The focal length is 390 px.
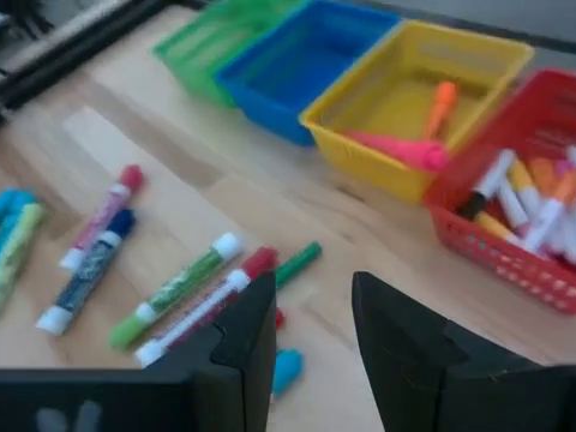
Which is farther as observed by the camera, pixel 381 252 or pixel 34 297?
pixel 34 297

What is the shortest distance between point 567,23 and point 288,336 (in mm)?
2045

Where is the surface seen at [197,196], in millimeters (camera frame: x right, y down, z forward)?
(-85, -19, 365)

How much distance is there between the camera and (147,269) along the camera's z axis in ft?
1.076

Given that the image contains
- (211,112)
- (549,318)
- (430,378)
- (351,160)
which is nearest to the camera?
(430,378)

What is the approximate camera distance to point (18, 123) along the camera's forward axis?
1.712ft

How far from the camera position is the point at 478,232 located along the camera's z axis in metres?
0.227

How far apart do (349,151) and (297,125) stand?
0.063 meters

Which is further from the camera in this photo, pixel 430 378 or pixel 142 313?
pixel 142 313

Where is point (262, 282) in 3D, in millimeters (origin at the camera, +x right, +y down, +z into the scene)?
(-7, 17, 98)

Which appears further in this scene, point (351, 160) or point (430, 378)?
point (351, 160)

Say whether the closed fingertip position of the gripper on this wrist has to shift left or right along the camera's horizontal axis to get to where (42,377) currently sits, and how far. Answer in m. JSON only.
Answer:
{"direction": "left", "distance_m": 0.030}

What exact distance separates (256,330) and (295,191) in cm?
27.6

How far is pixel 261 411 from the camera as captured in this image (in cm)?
7.6

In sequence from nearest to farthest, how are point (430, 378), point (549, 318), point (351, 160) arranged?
point (430, 378) → point (549, 318) → point (351, 160)

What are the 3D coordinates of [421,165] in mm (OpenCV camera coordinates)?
(85, -32, 250)

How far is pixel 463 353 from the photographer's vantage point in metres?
0.062

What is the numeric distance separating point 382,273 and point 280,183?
0.125 m

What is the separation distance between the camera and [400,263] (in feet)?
0.927

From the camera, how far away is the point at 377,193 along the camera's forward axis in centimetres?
32.3

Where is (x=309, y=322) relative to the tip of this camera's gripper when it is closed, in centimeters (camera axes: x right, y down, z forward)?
(0.7, 5.5, 16.2)

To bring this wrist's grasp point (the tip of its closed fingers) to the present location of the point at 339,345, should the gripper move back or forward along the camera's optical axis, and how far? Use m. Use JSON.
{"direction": "forward", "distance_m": 0.148}

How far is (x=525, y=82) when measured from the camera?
280 mm

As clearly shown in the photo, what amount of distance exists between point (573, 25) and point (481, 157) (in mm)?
1895

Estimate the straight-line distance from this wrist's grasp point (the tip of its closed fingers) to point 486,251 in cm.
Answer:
17.3

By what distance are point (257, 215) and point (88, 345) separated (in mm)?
169

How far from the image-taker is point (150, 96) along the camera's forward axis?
1.590 feet
